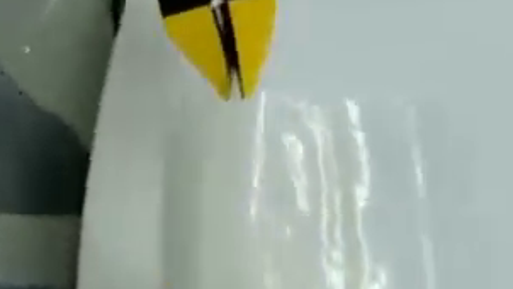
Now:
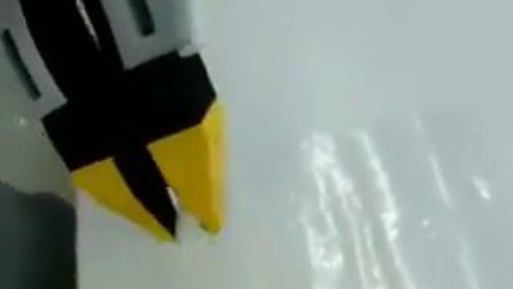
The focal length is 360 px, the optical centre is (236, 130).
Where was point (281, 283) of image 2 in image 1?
[248, 224]
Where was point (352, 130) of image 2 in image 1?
[345, 103]
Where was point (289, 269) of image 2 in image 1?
[259, 213]
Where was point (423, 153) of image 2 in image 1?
[407, 141]
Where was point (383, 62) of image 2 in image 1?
[388, 51]
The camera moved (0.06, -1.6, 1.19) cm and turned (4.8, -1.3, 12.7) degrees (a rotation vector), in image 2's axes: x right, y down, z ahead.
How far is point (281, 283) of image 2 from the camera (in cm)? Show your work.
In image 1: (248, 224)
Lens distortion: too large to triangulate
Depth ≈ 17.7 cm
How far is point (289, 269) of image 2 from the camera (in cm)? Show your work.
In image 1: (259, 213)
Lens distortion: too large to triangulate
Depth ≈ 18.1 cm
